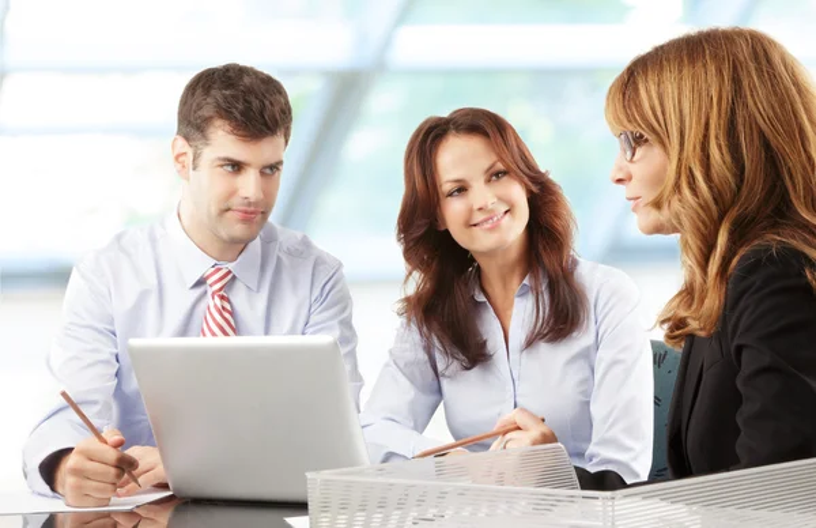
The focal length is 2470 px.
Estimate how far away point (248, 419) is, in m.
3.05
